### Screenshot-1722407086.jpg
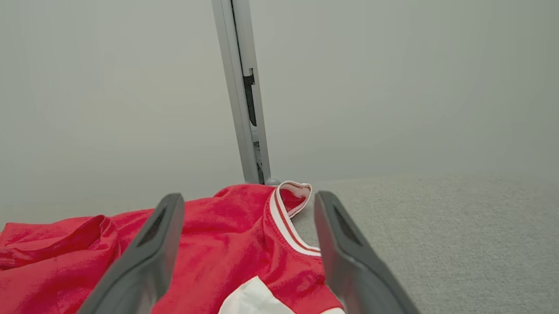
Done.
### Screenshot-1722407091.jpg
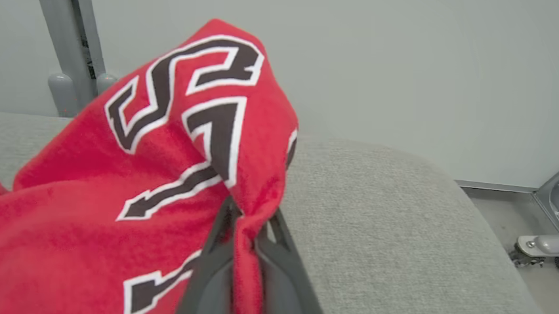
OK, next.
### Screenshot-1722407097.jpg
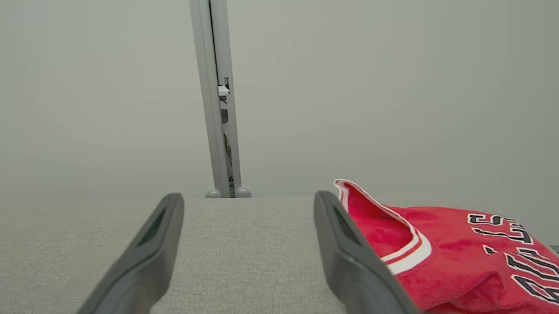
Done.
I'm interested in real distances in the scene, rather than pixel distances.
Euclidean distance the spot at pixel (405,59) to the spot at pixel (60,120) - 75.7 centimetres
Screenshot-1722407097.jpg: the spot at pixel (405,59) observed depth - 67.1 centimetres
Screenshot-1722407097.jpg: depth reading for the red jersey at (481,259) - 30.0 centimetres
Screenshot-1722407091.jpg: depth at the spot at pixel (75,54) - 46.3 centimetres
